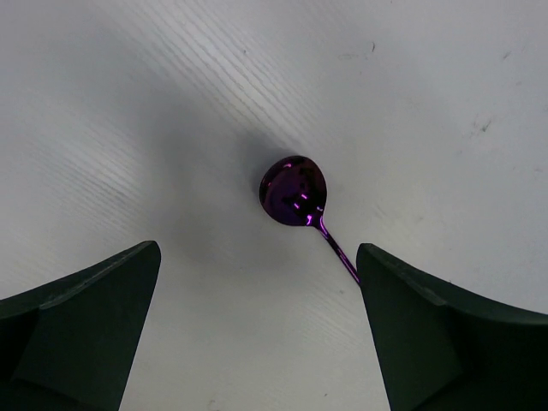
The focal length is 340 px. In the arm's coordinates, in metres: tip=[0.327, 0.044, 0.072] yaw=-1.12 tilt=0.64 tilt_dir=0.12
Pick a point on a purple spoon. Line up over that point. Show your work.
Purple spoon: pixel (294, 191)
Going straight down, the gripper lands at: (240, 213)
Offset right in the picture ≈ 0.025 m
Offset up in the picture ≈ 0.018 m
Picture right, in the arm's axes = (cos(yaw), sin(yaw)) = (cos(-1.12), sin(-1.12)) = (0.436, -0.900)
Picture up, in the arm's axes = (-sin(yaw), cos(yaw)) = (0.900, 0.436)
Move = offset right × picture right + offset up × picture up = 0.025 × (0.436, -0.900) + 0.018 × (0.900, 0.436) = (0.027, -0.015) m
Goal = tip + move = (0.327, 0.044) + (0.027, -0.015) = (0.354, 0.029) m
Distance to move = √(0.027² + (-0.015)²) = 0.031 m
Lined up before moving (within 0.02 m)? 0.031 ≥ 0.02, so no
